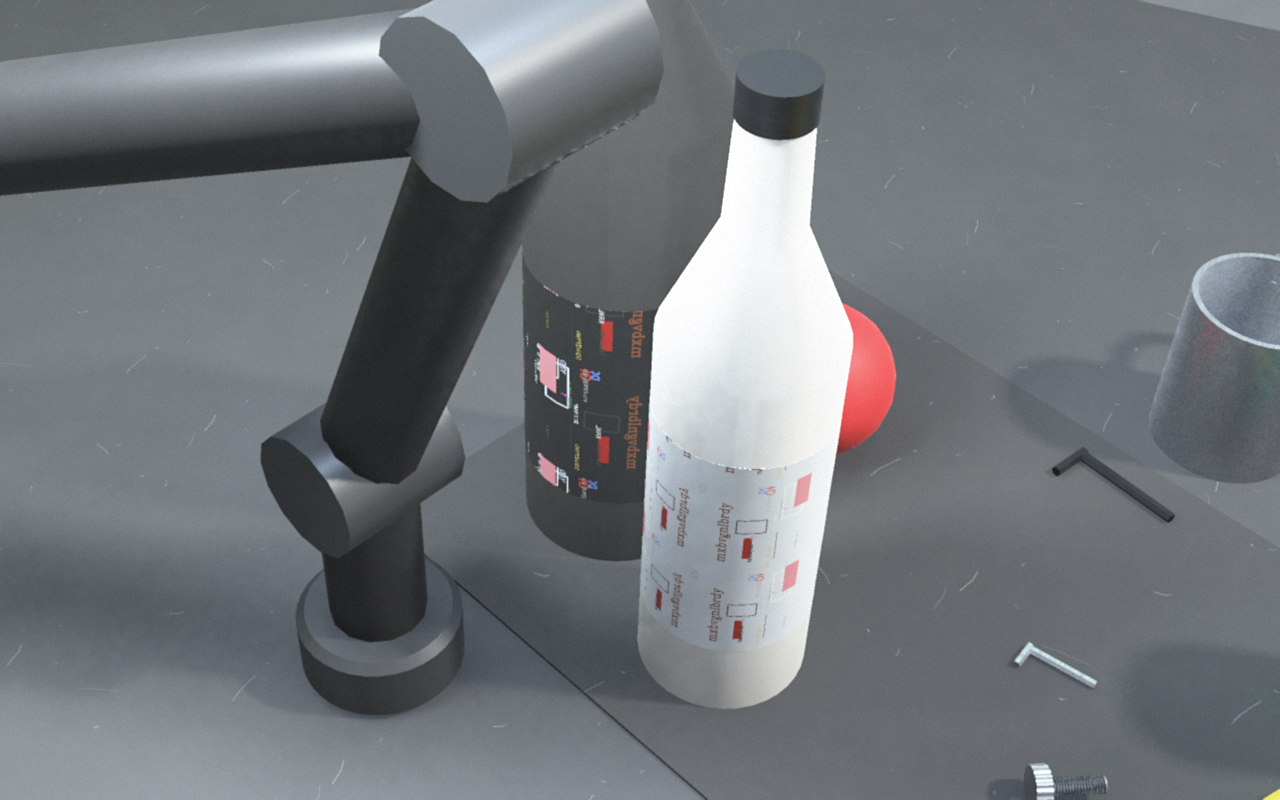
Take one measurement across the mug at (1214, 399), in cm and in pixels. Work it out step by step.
Physical size ≈ 11.1 cm
Opposite edges: (1214, 259), (1214, 479)
Apparent size = 479 − 259 = 220 px
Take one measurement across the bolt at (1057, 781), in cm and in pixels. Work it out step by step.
Physical size ≈ 3.5 cm
Opposite edges: (1024, 781), (1106, 781)
Apparent size = 1106 − 1024 = 82 px
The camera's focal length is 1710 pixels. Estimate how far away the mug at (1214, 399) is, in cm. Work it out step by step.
Distance = focal length × physical size ÷ apparent size = 1710 × 11.1 ÷ 220 = 86.3 cm
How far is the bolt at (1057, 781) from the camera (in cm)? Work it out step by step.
Distance = focal length × physical size ÷ apparent size = 1710 × 3.5 ÷ 82 = 73.0 cm
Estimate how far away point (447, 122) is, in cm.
47.1
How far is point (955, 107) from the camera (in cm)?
111.3
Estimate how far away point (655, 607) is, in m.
0.732
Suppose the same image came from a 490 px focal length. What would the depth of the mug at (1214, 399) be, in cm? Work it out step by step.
Distance = focal length × physical size ÷ apparent size = 490 × 11.1 ÷ 220 = 24.7 cm
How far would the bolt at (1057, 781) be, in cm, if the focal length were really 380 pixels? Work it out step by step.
Distance = focal length × physical size ÷ apparent size = 380 × 3.5 ÷ 82 = 16.2 cm
